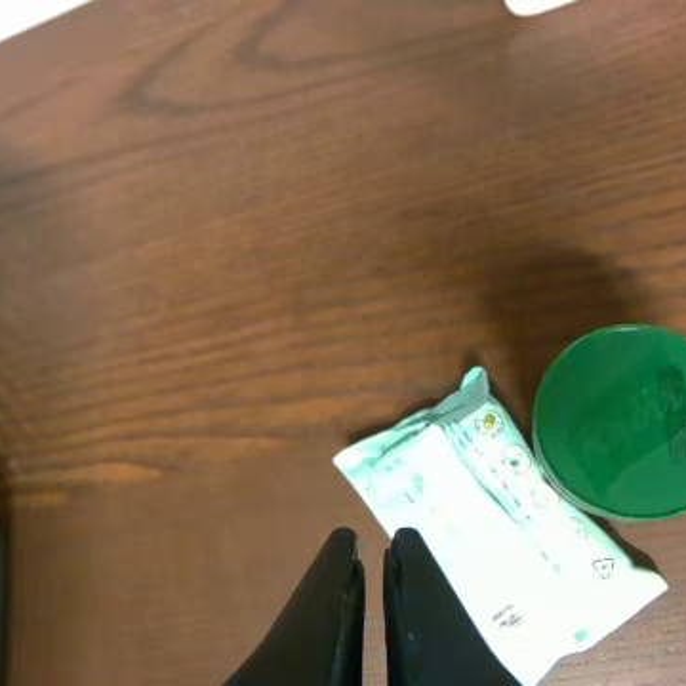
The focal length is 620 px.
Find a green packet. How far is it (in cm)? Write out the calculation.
Pixel: (444, 475)
Endpoints: (407, 418), (597, 641)
Size in the image = √((597 − 407)² + (641 − 418)²) = 293 px
Physical size ≈ 12.6 cm
Distance from the camera = focal length × physical size / size in the image = 620 × 12.6 / 293 = 26.7 cm
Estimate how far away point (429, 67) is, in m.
0.356
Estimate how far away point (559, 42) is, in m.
0.337
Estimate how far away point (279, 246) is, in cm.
35.6
